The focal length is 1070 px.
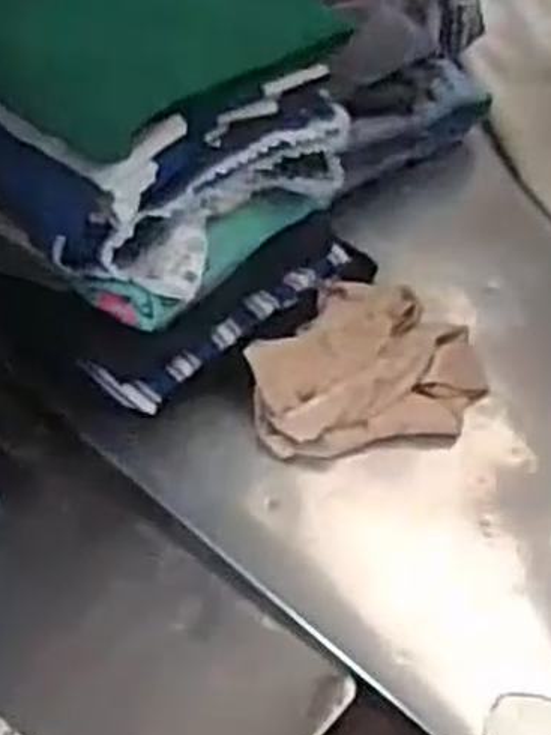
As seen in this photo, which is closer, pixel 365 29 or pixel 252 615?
pixel 252 615

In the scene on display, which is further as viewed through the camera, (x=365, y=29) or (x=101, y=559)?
(x=365, y=29)

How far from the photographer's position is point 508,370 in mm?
847

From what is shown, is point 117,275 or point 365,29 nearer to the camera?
point 117,275

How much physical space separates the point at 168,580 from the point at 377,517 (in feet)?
0.445

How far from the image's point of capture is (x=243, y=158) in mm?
595

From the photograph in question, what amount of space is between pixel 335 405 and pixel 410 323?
0.087 metres

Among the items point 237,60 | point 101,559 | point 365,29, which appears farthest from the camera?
point 365,29

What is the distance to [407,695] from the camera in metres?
0.584

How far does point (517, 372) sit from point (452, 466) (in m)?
0.188

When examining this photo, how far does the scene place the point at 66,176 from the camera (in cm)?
55.8

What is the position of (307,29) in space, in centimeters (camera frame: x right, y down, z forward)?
(1.8, -18.6, 59.8)

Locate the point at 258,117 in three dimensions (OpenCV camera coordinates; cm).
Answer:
(-0.9, -14.3, 62.5)

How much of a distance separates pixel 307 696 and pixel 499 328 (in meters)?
0.383

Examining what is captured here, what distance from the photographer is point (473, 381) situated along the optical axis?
27.81 inches

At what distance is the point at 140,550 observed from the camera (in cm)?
65.0

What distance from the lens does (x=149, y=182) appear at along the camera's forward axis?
568 mm

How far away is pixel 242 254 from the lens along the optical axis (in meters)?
0.656

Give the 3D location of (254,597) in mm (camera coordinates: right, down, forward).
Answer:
(-12, 133, 611)

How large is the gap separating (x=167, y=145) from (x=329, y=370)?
18.5 cm

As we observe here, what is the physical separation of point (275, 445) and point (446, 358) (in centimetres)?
12.8

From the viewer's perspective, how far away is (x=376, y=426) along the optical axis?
67.3cm

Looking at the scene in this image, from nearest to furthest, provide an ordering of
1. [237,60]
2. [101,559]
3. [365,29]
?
[237,60], [101,559], [365,29]
